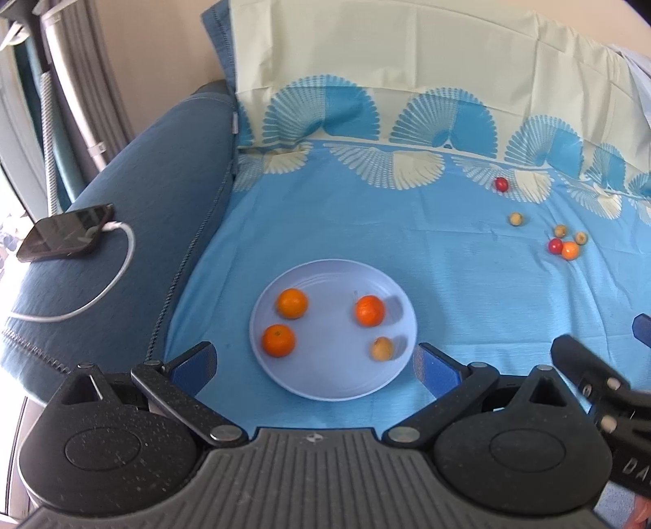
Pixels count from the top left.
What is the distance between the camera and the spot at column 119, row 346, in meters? 0.256 m.
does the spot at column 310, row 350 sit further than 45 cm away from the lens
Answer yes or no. No.
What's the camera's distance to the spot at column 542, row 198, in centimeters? 51.7 cm.
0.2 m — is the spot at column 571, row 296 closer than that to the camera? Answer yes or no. No.
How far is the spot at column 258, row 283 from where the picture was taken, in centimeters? 41.9 cm.
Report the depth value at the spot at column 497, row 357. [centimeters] 32.2 cm.
